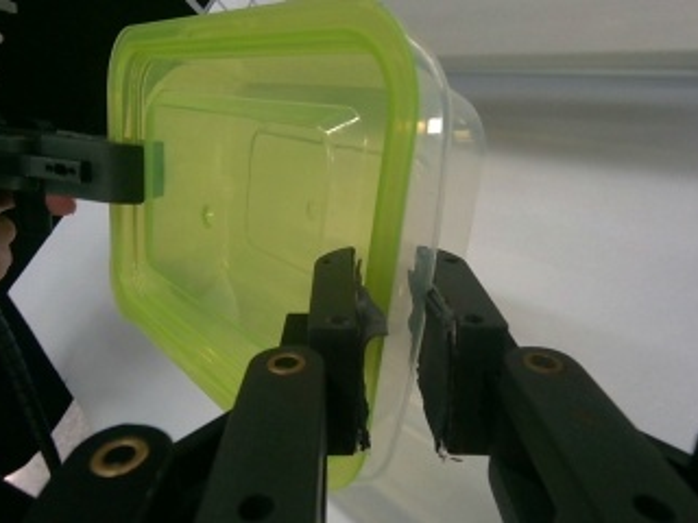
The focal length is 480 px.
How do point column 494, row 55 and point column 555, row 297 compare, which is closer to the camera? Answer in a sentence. Measured from the camera, the closer of point column 494, row 55 and point column 555, row 297 is point column 555, row 297.
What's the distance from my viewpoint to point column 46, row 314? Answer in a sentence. In camera coordinates, point column 46, row 314 has a depth of 41.4 cm.
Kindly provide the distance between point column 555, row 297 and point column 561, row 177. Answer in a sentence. The distance from point column 555, row 297 to point column 561, row 177 is 5.6 cm.
